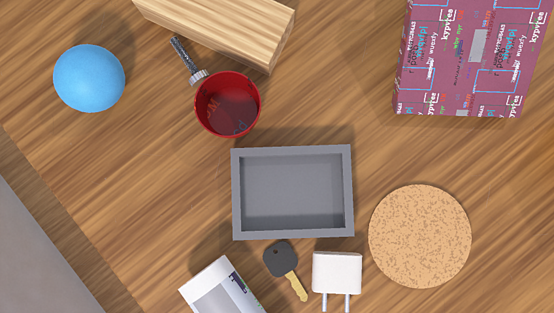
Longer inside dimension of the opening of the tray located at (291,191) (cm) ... 8.7
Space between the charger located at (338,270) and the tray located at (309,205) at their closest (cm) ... 1.3
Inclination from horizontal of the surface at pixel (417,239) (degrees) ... 0
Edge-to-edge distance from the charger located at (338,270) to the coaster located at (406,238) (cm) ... 1.0
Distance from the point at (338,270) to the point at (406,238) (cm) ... 6.9
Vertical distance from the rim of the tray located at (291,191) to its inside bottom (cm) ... 1.5
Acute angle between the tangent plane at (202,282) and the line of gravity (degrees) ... 89
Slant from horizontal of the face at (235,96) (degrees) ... 0
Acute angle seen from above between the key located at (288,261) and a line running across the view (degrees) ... 58
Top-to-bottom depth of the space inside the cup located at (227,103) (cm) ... 3.8
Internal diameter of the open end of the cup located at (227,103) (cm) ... 5.2
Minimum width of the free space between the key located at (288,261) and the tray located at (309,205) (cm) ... 0.4
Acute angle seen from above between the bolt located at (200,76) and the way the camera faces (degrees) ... 29
